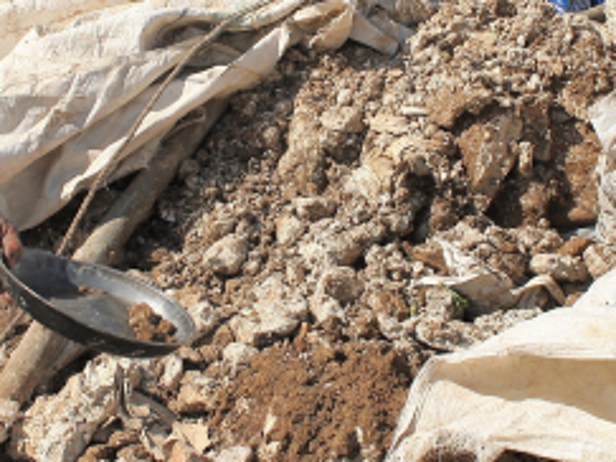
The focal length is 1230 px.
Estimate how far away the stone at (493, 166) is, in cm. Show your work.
Edges: (481, 122), (481, 212)
Actual size ≈ 25.8 cm
Size in the image = 212 − 122 = 90 px
Depth = focal length × actual size / size in the image = 1230 × 25.8 / 90 = 352.6 cm
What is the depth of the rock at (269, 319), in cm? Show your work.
Edges: (234, 334), (307, 304)
Actual size ≈ 20.5 cm
Size in the image = √((307 − 234)² + (334 − 304)²) = 79 px
Depth = focal length × actual size / size in the image = 1230 × 20.5 / 79 = 319.2 cm
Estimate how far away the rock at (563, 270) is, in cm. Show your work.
Edges: (528, 265), (587, 270)
Actual size ≈ 16.3 cm
Size in the image = √((587 − 528)² + (270 − 265)²) = 59 px
Depth = focal length × actual size / size in the image = 1230 × 16.3 / 59 = 339.8 cm
